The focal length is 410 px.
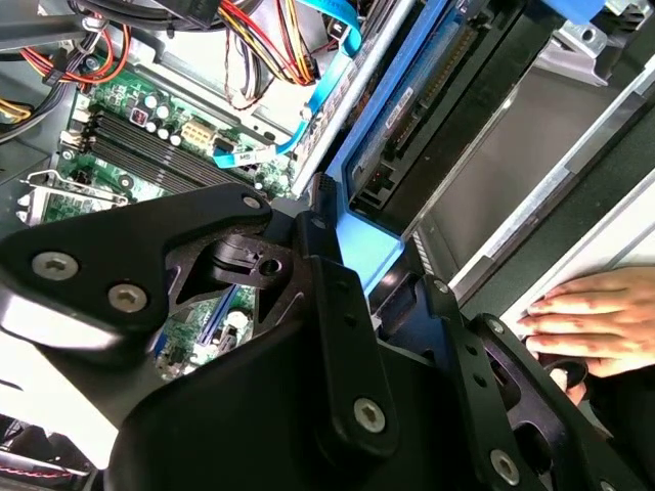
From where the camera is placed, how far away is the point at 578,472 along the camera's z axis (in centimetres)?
8.1

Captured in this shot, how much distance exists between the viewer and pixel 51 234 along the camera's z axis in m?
0.069

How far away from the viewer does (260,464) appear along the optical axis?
57 millimetres

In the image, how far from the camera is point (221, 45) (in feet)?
0.888

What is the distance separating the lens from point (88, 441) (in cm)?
6.4

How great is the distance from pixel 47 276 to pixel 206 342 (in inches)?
13.67

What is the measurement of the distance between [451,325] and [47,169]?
318mm

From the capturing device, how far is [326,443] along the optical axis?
62 millimetres

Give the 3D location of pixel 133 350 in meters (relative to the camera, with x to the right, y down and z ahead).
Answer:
(-0.031, 0.017, 0.065)

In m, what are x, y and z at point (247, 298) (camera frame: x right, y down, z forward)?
(-0.072, 0.050, 0.368)

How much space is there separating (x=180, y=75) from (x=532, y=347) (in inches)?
15.05

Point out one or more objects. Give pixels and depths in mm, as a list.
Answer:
- disk (404, 107): 135 mm

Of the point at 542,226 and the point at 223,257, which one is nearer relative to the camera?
the point at 223,257

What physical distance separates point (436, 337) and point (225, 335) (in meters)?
0.317

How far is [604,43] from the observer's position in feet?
0.439

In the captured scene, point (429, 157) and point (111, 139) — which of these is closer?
point (429, 157)

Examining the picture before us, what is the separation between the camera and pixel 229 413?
61 mm

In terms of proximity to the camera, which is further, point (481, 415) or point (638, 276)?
point (638, 276)
